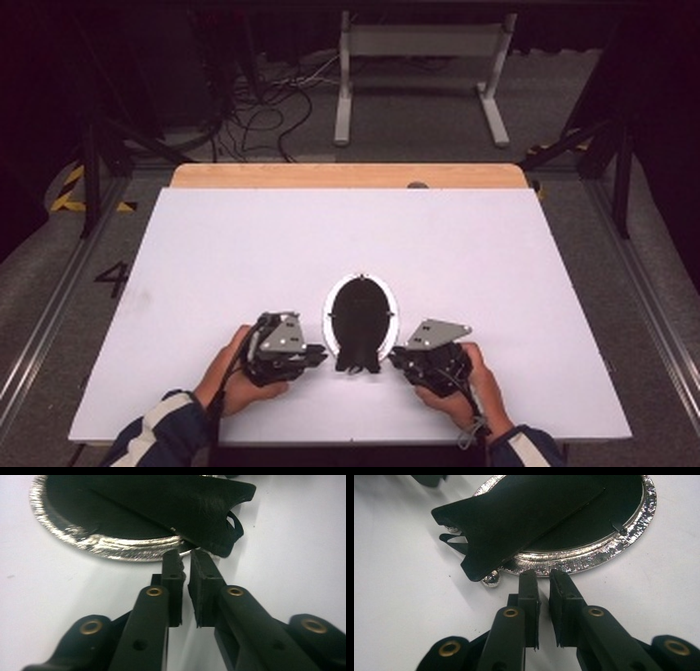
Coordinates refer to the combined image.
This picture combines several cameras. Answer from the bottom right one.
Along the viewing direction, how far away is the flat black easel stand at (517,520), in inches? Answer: 4.7 inches
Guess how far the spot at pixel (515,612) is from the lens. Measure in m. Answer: 0.067 meters
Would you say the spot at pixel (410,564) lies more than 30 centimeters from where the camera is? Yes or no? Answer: no
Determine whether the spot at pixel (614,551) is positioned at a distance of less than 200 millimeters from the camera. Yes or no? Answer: yes
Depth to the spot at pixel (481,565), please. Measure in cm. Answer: 10.2 centimeters
